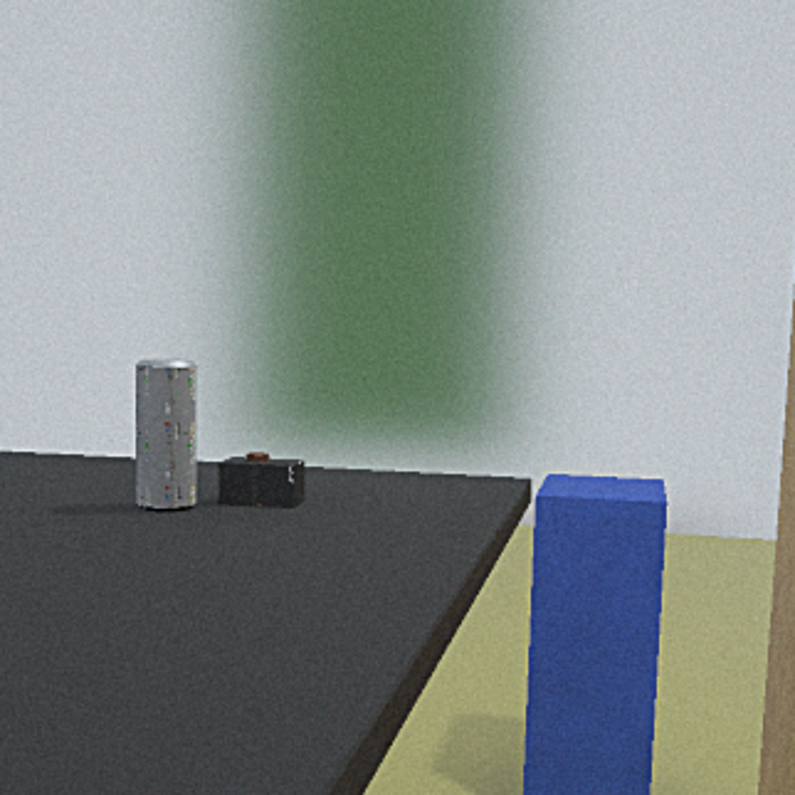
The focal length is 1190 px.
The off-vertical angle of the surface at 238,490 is 0°.
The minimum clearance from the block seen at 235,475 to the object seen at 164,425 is 0.022 m.
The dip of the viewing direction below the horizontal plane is 4°.
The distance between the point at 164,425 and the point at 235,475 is 0.088 m.
